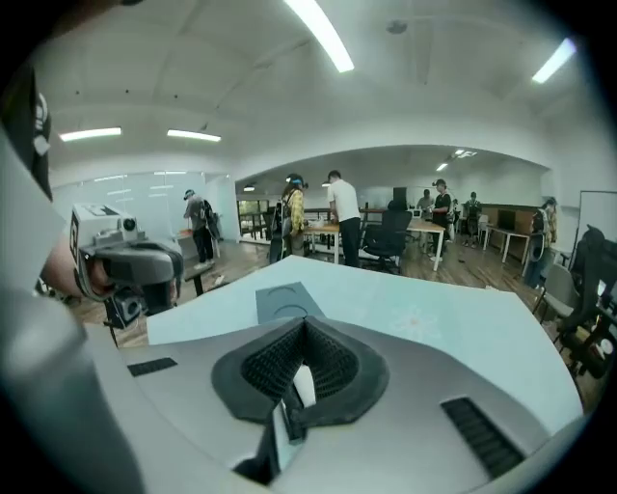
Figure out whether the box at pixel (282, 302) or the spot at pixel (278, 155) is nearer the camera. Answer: The box at pixel (282, 302)
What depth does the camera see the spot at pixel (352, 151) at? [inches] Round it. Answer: 101 in
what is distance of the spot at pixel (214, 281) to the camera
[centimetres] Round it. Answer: 227 cm
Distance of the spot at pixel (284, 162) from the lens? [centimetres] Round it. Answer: 334 cm
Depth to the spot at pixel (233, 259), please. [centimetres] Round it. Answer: 331 cm
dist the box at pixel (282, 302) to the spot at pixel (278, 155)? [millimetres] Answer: 3921 mm
